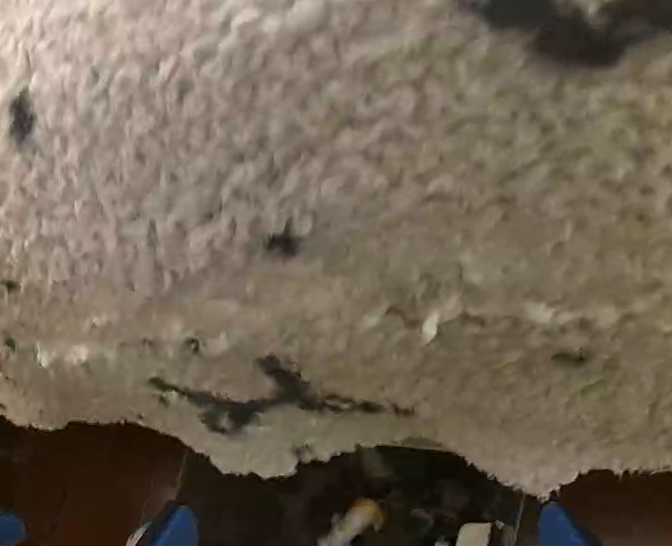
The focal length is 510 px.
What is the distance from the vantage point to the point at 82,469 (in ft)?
1.929

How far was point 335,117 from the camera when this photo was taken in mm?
74

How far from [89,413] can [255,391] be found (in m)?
0.138

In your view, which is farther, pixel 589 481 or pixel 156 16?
pixel 589 481

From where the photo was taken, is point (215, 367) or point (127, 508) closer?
point (215, 367)

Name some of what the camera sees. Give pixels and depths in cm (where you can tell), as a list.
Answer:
- cream tube (353, 523)
- grey shaggy blanket (364, 159): 7.7 cm

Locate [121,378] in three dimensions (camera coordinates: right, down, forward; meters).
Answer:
(-0.084, 0.038, 0.184)

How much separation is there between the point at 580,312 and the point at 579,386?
30 mm

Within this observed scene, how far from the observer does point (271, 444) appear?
205 millimetres

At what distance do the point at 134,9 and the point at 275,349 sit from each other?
0.092m

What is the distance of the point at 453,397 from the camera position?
0.132m

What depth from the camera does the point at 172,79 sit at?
0.077 meters

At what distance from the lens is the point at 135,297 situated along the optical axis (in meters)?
0.126

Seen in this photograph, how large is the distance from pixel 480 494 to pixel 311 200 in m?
0.205

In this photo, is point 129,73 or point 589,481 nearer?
point 129,73

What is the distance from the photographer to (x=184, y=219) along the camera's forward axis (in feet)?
0.324

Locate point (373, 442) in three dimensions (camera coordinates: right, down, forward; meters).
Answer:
(0.014, 0.066, 0.192)

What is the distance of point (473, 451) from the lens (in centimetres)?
15.6
